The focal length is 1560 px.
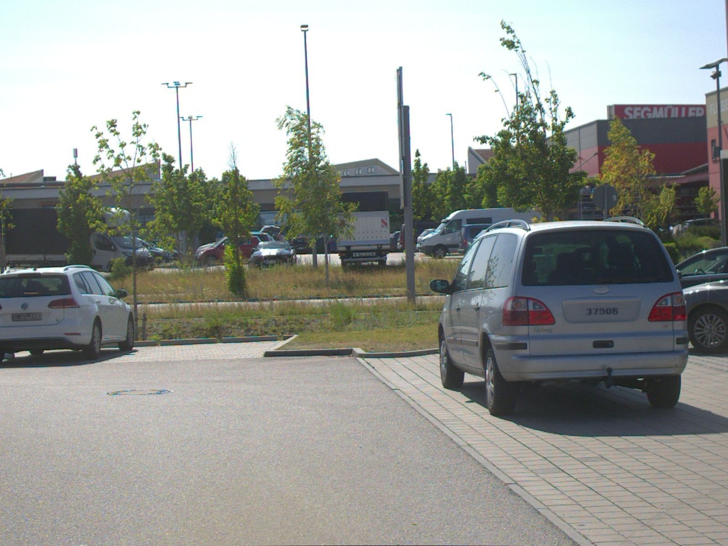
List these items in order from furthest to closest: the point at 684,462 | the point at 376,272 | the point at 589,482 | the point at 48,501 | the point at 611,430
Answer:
the point at 376,272
the point at 611,430
the point at 684,462
the point at 589,482
the point at 48,501

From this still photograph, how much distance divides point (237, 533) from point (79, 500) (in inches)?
55.6

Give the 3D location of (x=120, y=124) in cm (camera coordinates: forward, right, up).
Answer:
(3223, -503, 304)

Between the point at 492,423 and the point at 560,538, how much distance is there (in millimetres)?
5515

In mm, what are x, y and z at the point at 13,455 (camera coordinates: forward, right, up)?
(11469, -2574, -1331)

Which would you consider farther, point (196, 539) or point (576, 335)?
point (576, 335)

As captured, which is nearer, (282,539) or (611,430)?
(282,539)

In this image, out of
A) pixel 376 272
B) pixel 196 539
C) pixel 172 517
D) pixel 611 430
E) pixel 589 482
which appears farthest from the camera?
pixel 376 272

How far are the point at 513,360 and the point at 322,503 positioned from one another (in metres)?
4.62

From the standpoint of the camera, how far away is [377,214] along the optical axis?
2663 inches

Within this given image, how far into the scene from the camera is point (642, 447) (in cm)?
1185

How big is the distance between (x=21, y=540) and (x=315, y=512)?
1.75 metres

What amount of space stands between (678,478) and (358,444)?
113 inches

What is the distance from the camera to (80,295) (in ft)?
76.9

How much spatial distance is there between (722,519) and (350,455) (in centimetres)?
353

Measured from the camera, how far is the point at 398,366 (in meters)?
20.3

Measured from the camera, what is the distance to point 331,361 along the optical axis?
70.3 ft

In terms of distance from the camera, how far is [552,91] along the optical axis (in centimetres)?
3280

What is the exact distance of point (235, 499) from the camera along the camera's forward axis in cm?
952

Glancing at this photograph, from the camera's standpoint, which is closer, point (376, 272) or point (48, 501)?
point (48, 501)

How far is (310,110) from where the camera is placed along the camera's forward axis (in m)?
61.9

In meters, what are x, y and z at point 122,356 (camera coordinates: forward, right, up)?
(24.64, -3.81, -1.31)

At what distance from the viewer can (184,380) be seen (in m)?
18.8
